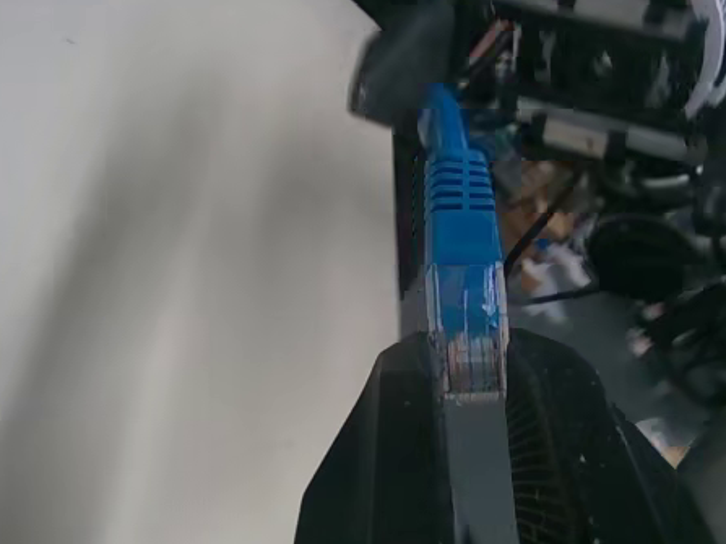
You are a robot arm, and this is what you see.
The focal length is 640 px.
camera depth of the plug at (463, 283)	0.093m
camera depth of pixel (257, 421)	0.231m
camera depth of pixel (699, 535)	0.058m
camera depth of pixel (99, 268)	0.223m
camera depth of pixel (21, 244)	0.206m
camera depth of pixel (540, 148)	0.192m
